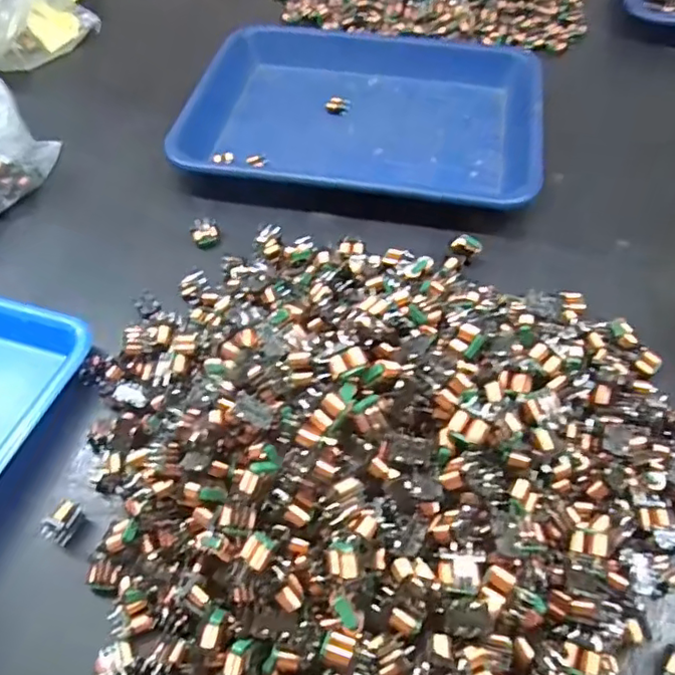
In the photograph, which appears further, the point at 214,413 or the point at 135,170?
the point at 135,170

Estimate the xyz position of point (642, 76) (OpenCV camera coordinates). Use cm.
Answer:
(32.6, -27.8, 63.8)

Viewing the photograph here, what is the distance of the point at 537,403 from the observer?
0.33m

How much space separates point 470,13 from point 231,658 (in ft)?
2.25

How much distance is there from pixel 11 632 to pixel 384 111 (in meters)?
0.54

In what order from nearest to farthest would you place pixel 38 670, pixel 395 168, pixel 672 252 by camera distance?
1. pixel 38 670
2. pixel 672 252
3. pixel 395 168

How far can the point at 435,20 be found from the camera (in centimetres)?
68.7

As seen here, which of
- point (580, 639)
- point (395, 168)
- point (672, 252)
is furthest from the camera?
point (395, 168)

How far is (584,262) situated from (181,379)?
13.30 inches

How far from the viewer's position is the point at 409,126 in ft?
2.00

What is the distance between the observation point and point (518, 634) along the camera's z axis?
0.967 feet

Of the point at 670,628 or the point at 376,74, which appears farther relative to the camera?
the point at 376,74

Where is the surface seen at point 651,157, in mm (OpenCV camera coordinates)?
(294, -169, 560)

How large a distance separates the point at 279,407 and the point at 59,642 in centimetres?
18.4

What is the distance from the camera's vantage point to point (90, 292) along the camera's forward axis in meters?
0.62

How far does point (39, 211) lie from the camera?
0.56m

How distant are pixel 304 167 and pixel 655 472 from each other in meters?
0.39

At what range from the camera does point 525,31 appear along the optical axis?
676 millimetres

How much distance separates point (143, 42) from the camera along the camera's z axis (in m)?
0.74

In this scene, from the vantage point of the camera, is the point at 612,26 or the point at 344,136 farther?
the point at 612,26

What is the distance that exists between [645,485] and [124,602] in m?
0.31

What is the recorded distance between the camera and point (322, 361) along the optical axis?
0.33m

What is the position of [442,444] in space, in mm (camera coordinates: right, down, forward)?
(55, 56, 312)
